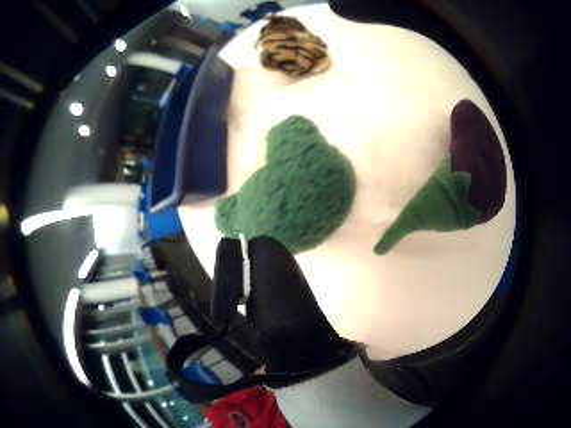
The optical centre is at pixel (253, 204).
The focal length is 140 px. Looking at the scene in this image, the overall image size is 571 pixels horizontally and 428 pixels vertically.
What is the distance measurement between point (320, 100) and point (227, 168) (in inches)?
7.39

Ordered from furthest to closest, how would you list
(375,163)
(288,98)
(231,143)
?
(231,143) > (288,98) > (375,163)

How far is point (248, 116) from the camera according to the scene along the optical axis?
22.3cm

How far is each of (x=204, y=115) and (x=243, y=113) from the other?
0.239 feet

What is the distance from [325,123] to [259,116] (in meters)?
0.11

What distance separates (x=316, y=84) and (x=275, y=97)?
0.07 metres

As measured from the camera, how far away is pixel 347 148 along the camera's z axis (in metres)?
0.14

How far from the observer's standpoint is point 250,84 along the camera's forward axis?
8.71 inches

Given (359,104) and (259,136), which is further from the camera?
(259,136)

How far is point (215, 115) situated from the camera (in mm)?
228

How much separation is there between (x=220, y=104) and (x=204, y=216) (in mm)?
243

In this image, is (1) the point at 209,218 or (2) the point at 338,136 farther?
(1) the point at 209,218

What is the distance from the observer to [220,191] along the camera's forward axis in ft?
0.77

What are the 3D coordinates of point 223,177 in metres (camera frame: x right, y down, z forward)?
(-0.054, -0.050, 0.244)

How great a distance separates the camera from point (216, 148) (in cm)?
23.2

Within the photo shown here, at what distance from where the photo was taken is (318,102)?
5.87 inches

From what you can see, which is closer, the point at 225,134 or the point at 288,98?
the point at 288,98

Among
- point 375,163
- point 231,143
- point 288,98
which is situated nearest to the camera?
point 375,163

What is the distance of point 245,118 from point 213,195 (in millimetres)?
152

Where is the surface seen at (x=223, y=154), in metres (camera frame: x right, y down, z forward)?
(-0.055, -0.095, 0.246)

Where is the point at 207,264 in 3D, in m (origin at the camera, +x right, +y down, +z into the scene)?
(-0.106, 0.139, 0.296)

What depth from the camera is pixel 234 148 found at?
24.1 cm

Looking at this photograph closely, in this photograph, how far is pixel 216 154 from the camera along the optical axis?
0.23 m
